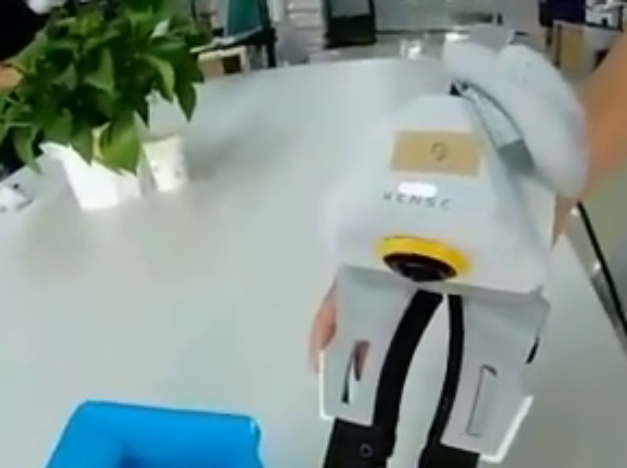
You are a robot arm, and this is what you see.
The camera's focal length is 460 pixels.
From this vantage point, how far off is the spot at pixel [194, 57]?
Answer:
59.3 cm
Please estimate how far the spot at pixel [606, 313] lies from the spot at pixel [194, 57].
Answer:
58.2 cm
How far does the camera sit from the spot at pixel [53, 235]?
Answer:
61.4 cm
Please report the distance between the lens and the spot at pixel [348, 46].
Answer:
582.9 cm
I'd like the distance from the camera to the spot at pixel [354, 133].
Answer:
80.4 cm
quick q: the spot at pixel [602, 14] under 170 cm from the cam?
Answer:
No
